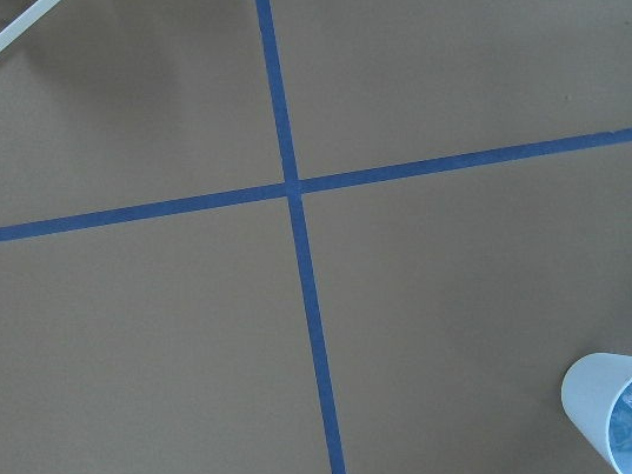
**Question:** Could you estimate how far point <353, 242> is from the camera?
(A) 0.381 m
(B) 1.644 m
(C) 1.010 m
(D) 0.621 m
**Answer:** (A) 0.381 m

**Question:** How far does the camera sit from point <424, 312>?
(A) 0.735 m
(B) 0.381 m
**Answer:** (B) 0.381 m

**Question:** 0.2 m — is point <414, 407> closer than that to the camera?
(A) Yes
(B) No
**Answer:** (B) No

**Question:** What distance is there between point <412, 308> and point <353, 242>?
(A) 0.062 m
(B) 0.029 m
(C) 0.014 m
(D) 0.006 m
**Answer:** (A) 0.062 m

**Question:** depth from camera for point <412, 308>
(A) 0.201 m
(B) 0.381 m
(C) 0.106 m
(D) 0.721 m
**Answer:** (B) 0.381 m

**Question:** Say the depth of point <217, 80>.
(A) 0.086 m
(B) 0.383 m
(C) 0.182 m
(D) 0.806 m
**Answer:** (B) 0.383 m

